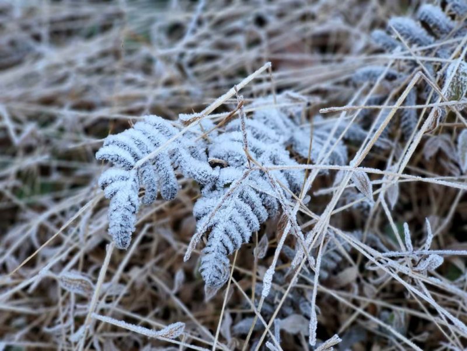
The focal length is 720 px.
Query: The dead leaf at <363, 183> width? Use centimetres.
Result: Around 0.9 centimetres.
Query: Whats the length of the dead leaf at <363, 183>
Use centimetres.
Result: Around 2.0 centimetres.
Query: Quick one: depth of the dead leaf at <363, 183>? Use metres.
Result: Around 0.411 metres.
